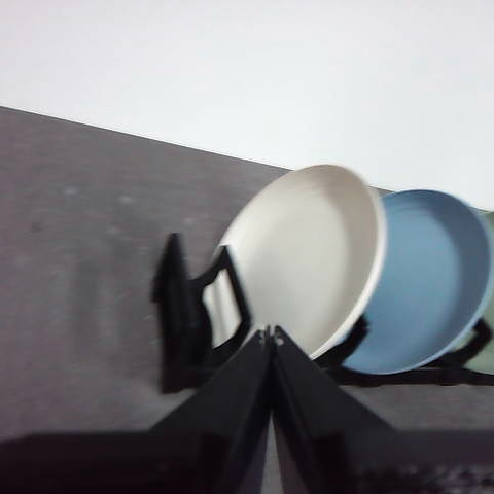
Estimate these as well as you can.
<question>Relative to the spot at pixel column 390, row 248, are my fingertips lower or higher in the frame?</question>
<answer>lower</answer>
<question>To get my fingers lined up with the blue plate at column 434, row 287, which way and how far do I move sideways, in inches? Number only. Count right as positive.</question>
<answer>+6.2</answer>
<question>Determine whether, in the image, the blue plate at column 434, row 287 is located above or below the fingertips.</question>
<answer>above</answer>
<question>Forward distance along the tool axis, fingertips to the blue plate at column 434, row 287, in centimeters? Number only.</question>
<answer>30.8</answer>
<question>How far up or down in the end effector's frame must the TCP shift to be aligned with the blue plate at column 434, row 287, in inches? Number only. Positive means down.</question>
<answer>+4.9</answer>
